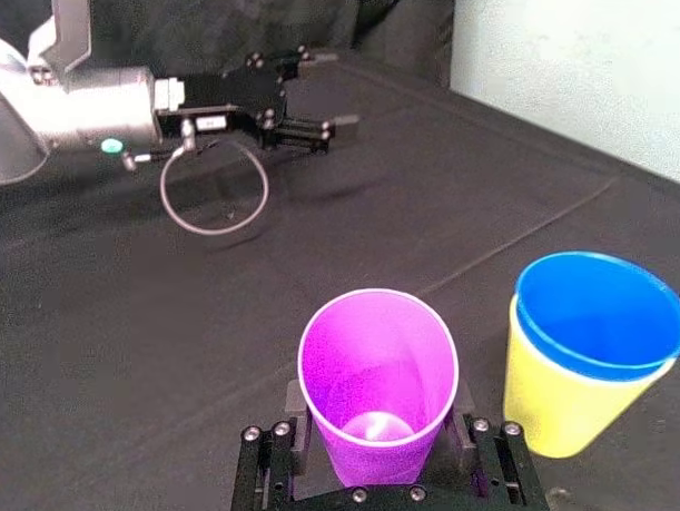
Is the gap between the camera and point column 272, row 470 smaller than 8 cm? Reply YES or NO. NO.
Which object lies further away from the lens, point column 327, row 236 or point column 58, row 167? Point column 58, row 167.
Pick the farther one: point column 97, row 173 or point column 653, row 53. Point column 653, row 53.
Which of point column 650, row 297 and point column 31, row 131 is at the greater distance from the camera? Point column 31, row 131.
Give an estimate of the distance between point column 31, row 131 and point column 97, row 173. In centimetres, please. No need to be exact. 20 cm.
